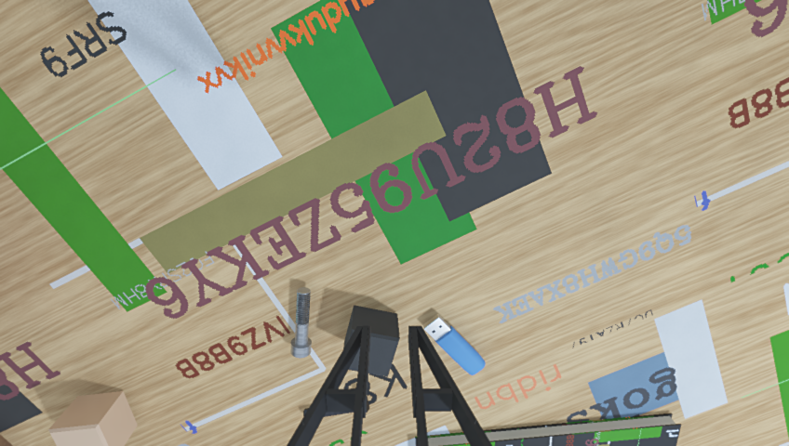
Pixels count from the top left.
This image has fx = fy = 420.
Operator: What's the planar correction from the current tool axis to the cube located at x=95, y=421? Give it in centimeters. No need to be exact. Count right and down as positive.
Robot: -17, +12
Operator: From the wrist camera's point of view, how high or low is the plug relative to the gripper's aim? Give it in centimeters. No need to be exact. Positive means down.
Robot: +8
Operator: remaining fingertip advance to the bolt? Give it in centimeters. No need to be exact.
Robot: 10
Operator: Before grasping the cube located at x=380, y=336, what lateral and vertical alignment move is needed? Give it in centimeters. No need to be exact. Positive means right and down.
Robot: -1, +6
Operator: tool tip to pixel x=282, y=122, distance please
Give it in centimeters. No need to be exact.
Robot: 13
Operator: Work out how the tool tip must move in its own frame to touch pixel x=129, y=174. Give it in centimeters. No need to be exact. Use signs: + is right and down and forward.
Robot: -14, -2, +11
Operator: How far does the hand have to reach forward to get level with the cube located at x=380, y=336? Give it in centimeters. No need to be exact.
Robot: 8
